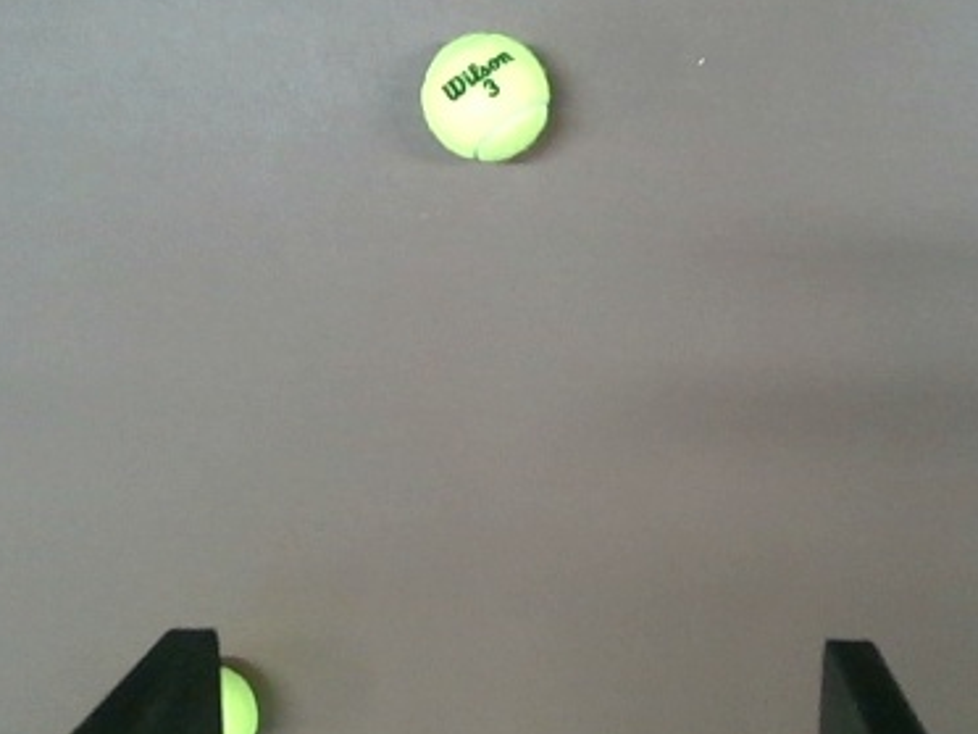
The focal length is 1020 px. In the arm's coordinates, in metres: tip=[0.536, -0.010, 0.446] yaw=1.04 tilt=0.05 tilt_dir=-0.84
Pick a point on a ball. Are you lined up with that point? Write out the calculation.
Ball: pixel (487, 82)
Going straight down, the gripper lands at: (582, 310)
Error right in the picture ≈ -0.045 m
Error up in the picture ≈ 0.129 m
Picture right, in the arm's axes = (cos(yaw), sin(yaw)) = (cos(1.04), sin(1.04)) = (0.506, 0.862)
Picture up, in the arm's axes = (-sin(yaw), cos(yaw)) = (-0.862, 0.506)
Move = error right × picture right + error up × picture up = -0.045 × (0.506, 0.862) + 0.129 × (-0.862, 0.506) = (-0.134, 0.026) m
New position = tip + move = (0.536, -0.010) + (-0.134, 0.026) = (0.402, 0.016) m
Distance to move = √((-0.134)² + 0.026²) = 0.136 m
Lined up (within 0.02 m)? 0.136 ≥ 0.02, so no
